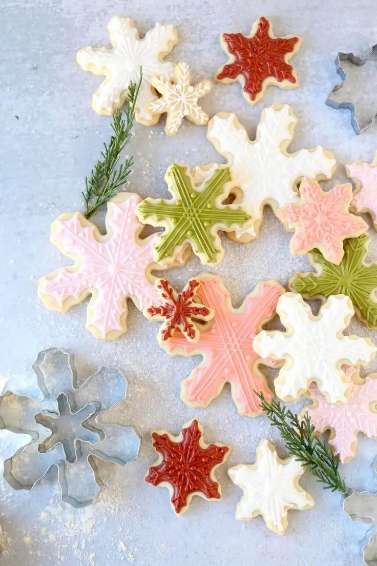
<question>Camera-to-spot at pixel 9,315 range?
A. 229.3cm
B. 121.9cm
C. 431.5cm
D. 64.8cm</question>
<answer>D. 64.8cm</answer>
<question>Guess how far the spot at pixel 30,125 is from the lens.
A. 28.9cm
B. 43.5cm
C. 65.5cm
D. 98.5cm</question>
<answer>C. 65.5cm</answer>
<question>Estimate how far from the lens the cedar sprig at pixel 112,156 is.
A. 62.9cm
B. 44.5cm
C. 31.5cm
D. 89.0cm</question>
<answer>A. 62.9cm</answer>
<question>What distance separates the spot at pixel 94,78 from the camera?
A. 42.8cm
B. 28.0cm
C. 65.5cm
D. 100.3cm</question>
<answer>C. 65.5cm</answer>
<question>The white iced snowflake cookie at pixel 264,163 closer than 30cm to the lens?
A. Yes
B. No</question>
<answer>B. No</answer>
